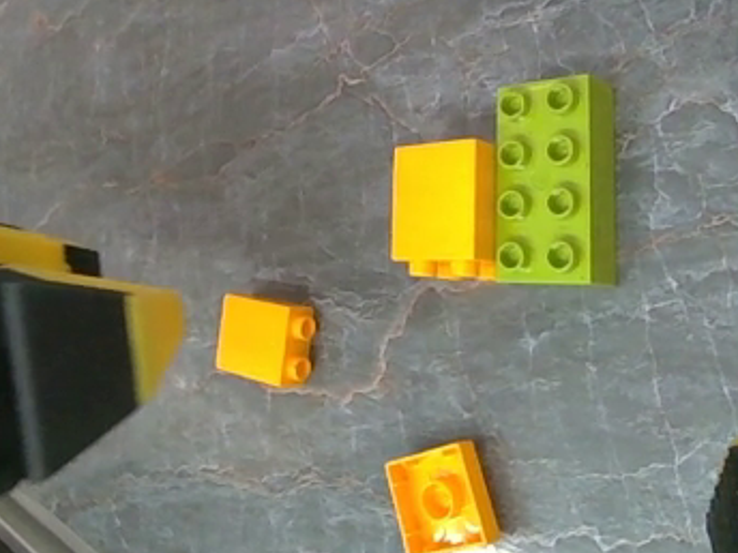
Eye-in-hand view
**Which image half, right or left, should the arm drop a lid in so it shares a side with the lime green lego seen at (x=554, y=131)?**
right

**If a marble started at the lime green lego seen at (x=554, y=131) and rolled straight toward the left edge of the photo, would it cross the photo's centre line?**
yes

